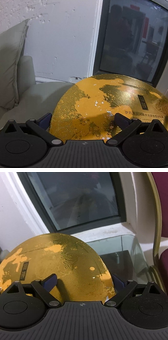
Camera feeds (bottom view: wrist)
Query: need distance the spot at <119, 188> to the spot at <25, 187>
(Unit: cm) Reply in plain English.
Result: Between the spot at <119, 188> and the spot at <25, 187>, the distance is 51.2 centimetres.
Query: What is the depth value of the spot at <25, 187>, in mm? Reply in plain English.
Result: Seen from the camera, the spot at <25, 187> lies at a depth of 364 millimetres.
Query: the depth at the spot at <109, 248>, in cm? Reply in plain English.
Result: The camera sees the spot at <109, 248> at a depth of 46.9 centimetres.
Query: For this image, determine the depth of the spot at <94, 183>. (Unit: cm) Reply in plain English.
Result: The distance between the lens and the spot at <94, 183> is 38.7 centimetres.
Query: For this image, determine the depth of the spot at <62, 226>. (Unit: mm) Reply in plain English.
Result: Measured from the camera, the spot at <62, 226> is 587 millimetres away.
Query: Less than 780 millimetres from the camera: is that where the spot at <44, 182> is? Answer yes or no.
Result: Yes
